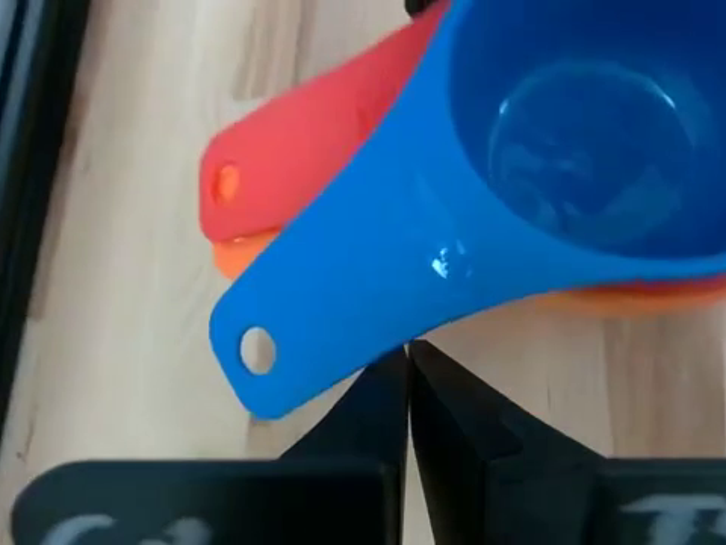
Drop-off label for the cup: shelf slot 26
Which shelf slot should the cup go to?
The cup should go to shelf slot 26.
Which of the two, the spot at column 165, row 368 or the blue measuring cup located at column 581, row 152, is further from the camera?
the spot at column 165, row 368
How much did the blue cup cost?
Can't tell from the photo.
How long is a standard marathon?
A standard marathon is about 42.2 kilometres long.
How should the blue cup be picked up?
Grip it gently by its handle.
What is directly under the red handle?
Something orange.
